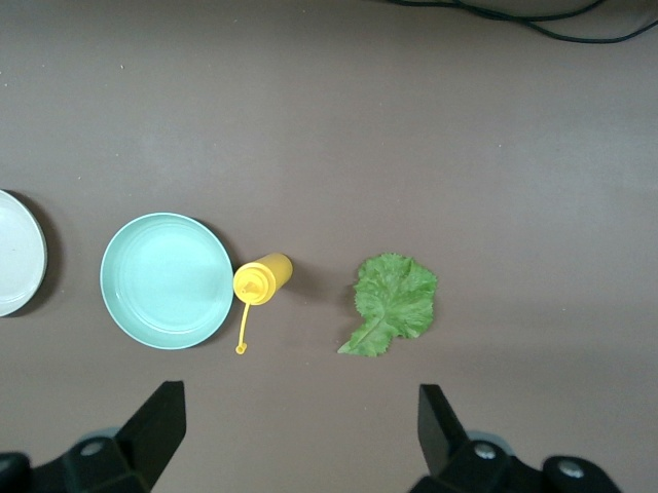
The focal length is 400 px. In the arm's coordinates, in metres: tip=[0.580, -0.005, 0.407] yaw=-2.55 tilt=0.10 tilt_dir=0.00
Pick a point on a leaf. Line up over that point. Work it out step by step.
Leaf: at (396, 288)
Where the gripper would land: (345, 272)
Gap right in the picture ≈ 0.072 m
Gap up in the picture ≈ -0.021 m
Picture right, in the arm's axes = (cos(yaw), sin(yaw)) = (cos(-2.55), sin(-2.55)) = (-0.830, -0.558)
Picture up, in the arm's axes = (-sin(yaw), cos(yaw)) = (0.558, -0.830)
Move = gap right · picture right + gap up · picture up = 0.072 · (-0.830, -0.558) + (-0.021) · (0.558, -0.830) = (-0.071, -0.023) m
Target = tip + move = (0.580, -0.005) + (-0.071, -0.023) = (0.509, -0.028) m
Length of the move = √((-0.071)² + (-0.023)²) = 0.075 m
Lined up before moving (within 0.02 m)? 0.075 ≥ 0.02, so no
